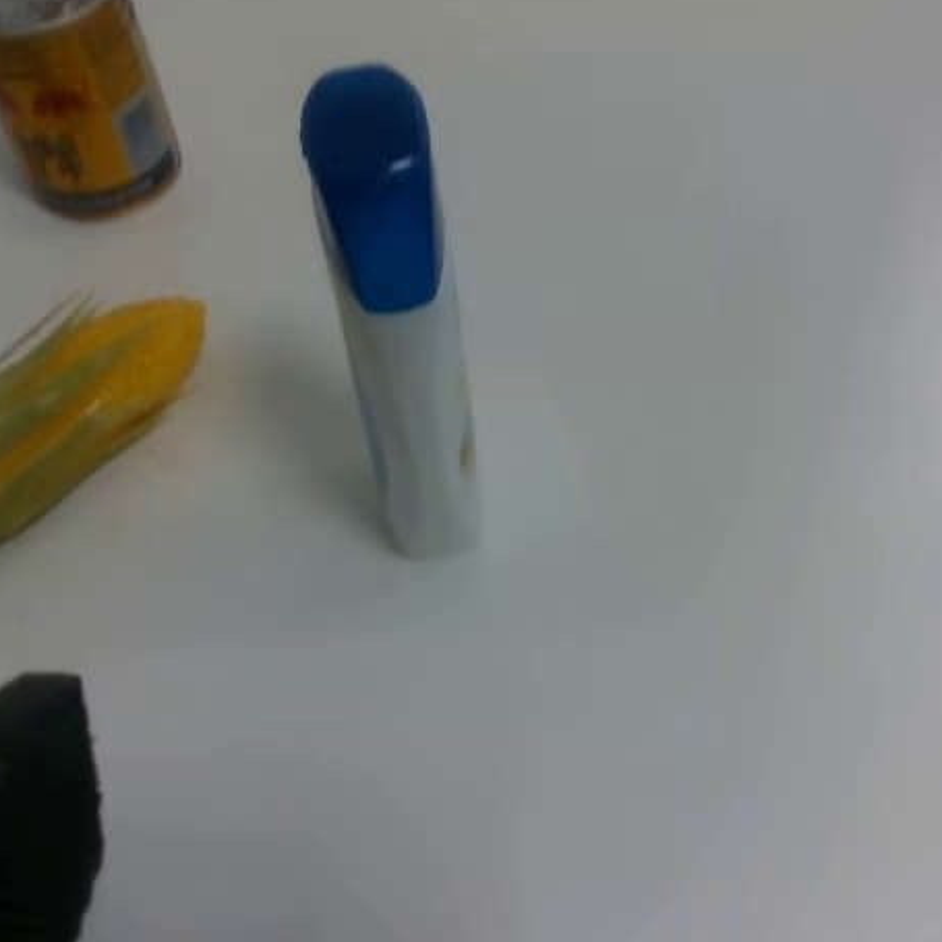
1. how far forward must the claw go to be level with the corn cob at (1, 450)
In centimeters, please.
29.3 cm
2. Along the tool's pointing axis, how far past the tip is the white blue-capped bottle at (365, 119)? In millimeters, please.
225 mm
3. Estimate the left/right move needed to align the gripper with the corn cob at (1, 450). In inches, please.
left: 7.2 in
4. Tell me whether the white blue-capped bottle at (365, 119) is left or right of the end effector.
left
